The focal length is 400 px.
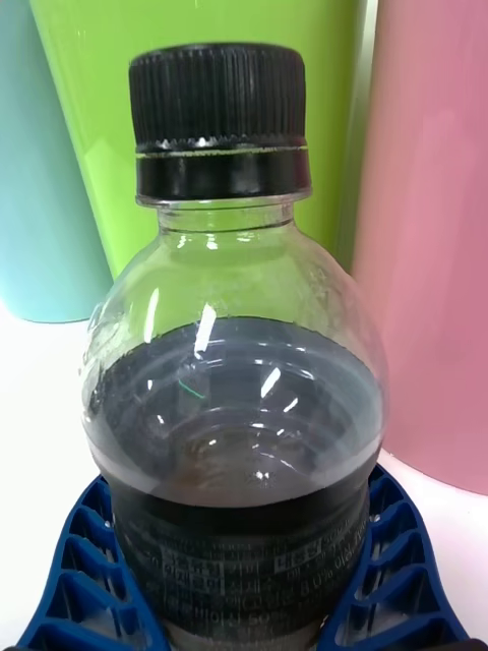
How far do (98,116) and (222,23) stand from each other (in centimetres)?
6.2

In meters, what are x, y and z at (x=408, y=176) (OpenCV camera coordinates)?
(0.061, -0.055, 0.144)

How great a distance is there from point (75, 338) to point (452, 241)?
27.4cm

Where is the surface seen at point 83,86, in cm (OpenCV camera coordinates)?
(-6.2, -9.6, 15.7)

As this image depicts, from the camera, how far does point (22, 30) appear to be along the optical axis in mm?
201

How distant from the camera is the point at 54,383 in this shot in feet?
0.907

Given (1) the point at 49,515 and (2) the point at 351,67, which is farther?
(1) the point at 49,515

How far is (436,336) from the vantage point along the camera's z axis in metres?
0.162

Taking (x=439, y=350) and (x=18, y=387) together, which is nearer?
(x=439, y=350)

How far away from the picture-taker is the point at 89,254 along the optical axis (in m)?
0.295

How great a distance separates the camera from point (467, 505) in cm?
19.0

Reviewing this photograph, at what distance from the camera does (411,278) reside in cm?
16.0

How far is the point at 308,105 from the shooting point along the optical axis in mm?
160

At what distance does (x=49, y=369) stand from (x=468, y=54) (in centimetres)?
29.0

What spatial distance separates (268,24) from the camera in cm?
13.9

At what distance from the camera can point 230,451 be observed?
73mm

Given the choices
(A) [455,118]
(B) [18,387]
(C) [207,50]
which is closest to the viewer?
(C) [207,50]

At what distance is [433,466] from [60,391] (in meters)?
0.232

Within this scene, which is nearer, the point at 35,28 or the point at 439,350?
the point at 439,350

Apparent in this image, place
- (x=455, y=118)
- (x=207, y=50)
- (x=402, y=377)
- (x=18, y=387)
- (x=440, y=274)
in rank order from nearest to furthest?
(x=207, y=50)
(x=455, y=118)
(x=440, y=274)
(x=402, y=377)
(x=18, y=387)

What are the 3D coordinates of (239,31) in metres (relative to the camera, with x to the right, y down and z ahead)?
(0.000, -0.104, 0.139)

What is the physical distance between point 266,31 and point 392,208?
79 mm
